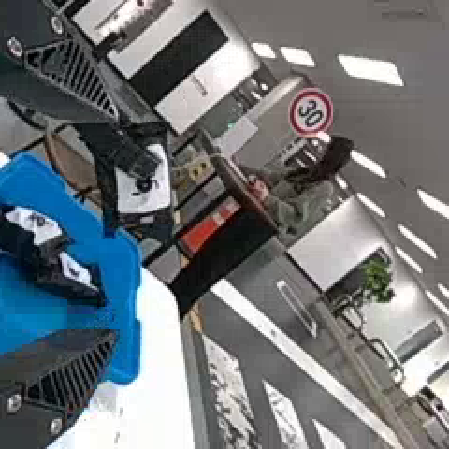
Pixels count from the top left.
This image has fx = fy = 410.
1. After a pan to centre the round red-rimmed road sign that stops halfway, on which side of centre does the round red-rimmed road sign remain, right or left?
right
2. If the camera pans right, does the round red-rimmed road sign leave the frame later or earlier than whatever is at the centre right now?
later
